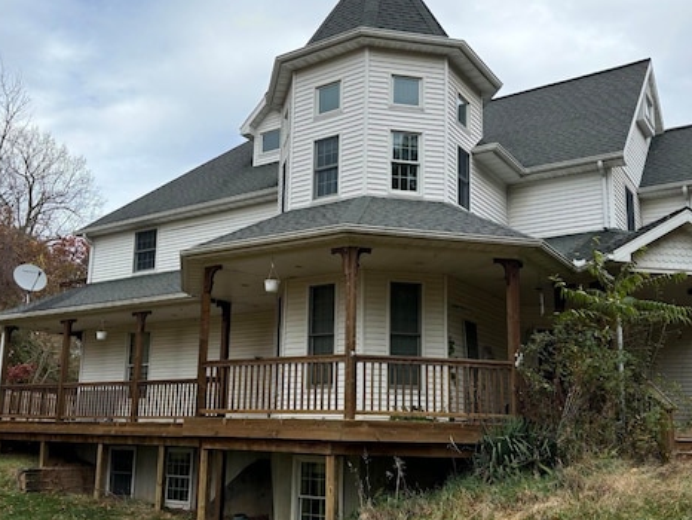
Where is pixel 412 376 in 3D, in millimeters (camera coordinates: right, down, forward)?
(1005, 1776, 10598)

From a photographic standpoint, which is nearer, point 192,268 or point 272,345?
point 192,268

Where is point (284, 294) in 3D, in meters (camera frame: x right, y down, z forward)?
(-1.13, 0.64, 12.83)

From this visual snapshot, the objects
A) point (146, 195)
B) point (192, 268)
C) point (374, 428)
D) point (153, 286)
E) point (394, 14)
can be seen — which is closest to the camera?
point (374, 428)

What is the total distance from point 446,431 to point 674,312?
397 cm

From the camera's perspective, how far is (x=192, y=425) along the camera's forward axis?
10939 mm

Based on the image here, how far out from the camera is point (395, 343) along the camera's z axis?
469 inches

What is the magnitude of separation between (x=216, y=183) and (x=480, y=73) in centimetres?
773

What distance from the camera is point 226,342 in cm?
1476

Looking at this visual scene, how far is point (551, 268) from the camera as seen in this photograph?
38.3 ft

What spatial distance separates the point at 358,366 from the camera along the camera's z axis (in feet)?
37.7

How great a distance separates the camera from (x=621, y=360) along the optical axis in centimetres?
997

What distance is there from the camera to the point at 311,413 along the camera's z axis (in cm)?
1044

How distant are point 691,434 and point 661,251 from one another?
10.0ft

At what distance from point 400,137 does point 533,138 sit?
464cm

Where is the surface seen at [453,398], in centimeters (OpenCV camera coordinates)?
(178, 230, 1150)

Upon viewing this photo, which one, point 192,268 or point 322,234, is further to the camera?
point 192,268

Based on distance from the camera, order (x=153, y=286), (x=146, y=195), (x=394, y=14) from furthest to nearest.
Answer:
(x=146, y=195) > (x=153, y=286) > (x=394, y=14)

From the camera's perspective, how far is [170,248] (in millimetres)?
18296

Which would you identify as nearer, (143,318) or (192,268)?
(192,268)

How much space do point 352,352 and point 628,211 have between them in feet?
28.6

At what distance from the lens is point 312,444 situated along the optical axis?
9845 millimetres

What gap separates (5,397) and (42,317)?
7.41 feet
